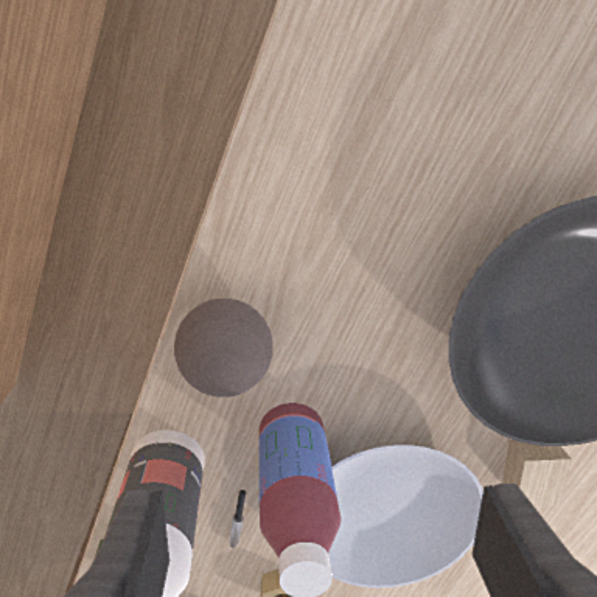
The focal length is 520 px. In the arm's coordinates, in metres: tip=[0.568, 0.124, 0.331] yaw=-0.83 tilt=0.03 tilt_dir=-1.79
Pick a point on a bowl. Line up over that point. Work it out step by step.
Bowl: at (571, 322)
Spot straight below the gripper: (276, 206)
Gap right in the picture ≈ 0.220 m
Gap up in the picture ≈ -0.089 m
Picture right, in the arm's axes = (cos(yaw), sin(yaw)) = (cos(-0.83), sin(-0.83)) = (0.675, -0.738)
Picture up, in the arm's axes = (-sin(yaw), cos(yaw)) = (0.738, 0.675)
Move = gap right * picture right + gap up * picture up = 0.220 * (0.675, -0.738) + (-0.089) * (0.738, 0.675) = (0.083, -0.222) m
New position = tip + move = (0.568, 0.124) + (0.083, -0.222) = (0.651, -0.098) m
Length of the move = sqrt(0.083^2 + (-0.222)^2) = 0.237 m
Lined up before the move (within 0.02 m)? 0.237 >= 0.02, so no
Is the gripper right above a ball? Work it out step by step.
Ball: at (223, 347)
Spot straight below the gripper: (276, 206)
Gap right in the picture ≈ -0.035 m
Gap up in the picture ≈ -0.072 m
Picture right, in the arm's axes = (cos(yaw), sin(yaw)) = (cos(-0.83), sin(-0.83)) = (0.675, -0.738)
Picture up, in the arm's axes = (-sin(yaw), cos(yaw)) = (0.738, 0.675)
Move = gap right * picture right + gap up * picture up = -0.035 * (0.675, -0.738) + (-0.072) * (0.738, 0.675) = (-0.077, -0.023) m
New position = tip + move = (0.568, 0.124) + (-0.077, -0.023) = (0.491, 0.101) m
Length of the move = sqrt((-0.077)^2 + (-0.023)^2) = 0.080 m
Lined up (within 0.02 m)? 0.080 >= 0.02, so no
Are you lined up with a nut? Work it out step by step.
Nut: at (272, 585)
Spot straight below the gripper: (276, 206)
Gap right in the picture ≈ -0.005 m
Gap up in the picture ≈ -0.344 m
Picture right, in the arm's axes = (cos(yaw), sin(yaw)) = (cos(-0.83), sin(-0.83)) = (0.675, -0.738)
Picture up, in the arm's axes = (-sin(yaw), cos(yaw)) = (0.738, 0.675)
Move = gap right * picture right + gap up * picture up = -0.005 * (0.675, -0.738) + (-0.344) * (0.738, 0.675) = (-0.257, -0.229) m
New position = tip + move = (0.568, 0.124) + (-0.257, -0.229) = (0.311, -0.105) m
Length of the move = sqrt((-0.257)^2 + (-0.229)^2) = 0.344 m
Lined up (within 0.02 m)? 0.344 >= 0.02, so no
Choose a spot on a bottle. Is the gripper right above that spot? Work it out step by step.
Bottle: at (297, 498)
Spot straight below the gripper: (276, 206)
Gap right in the picture ≈ 0.009 m
Gap up in the picture ≈ -0.159 m
Picture right, in the arm's axes = (cos(yaw), sin(yaw)) = (cos(-0.83), sin(-0.83)) = (0.675, -0.738)
Picture up, in the arm's axes = (-sin(yaw), cos(yaw)) = (0.738, 0.675)
Move = gap right * picture right + gap up * picture up = 0.009 * (0.675, -0.738) + (-0.159) * (0.738, 0.675) = (-0.111, -0.114) m
New position = tip + move = (0.568, 0.124) + (-0.111, -0.114) = (0.457, 0.010) m
Length of the move = sqrt((-0.111)^2 + (-0.114)^2) = 0.159 m
Lined up (within 0.02 m)? 0.159 >= 0.02, so no
